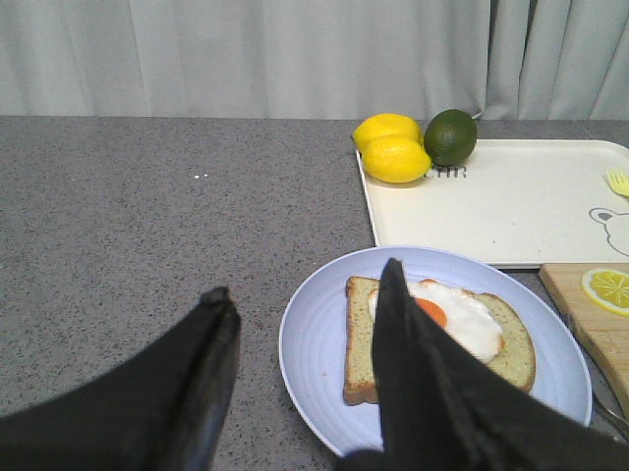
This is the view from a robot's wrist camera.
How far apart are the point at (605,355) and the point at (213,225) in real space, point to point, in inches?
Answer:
15.0
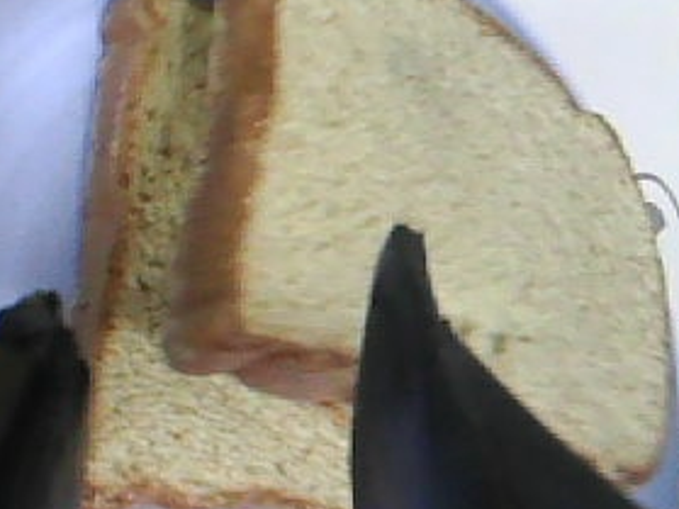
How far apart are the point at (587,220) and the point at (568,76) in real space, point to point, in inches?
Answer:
4.2
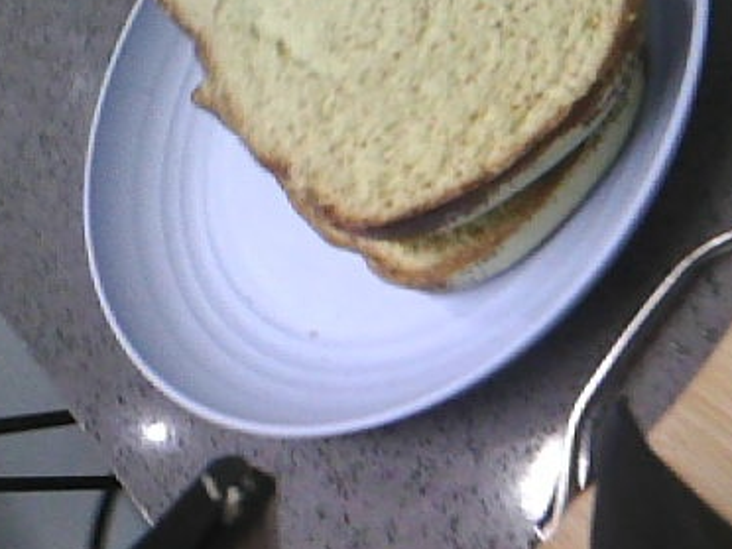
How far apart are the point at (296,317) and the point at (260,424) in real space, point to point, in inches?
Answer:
2.1
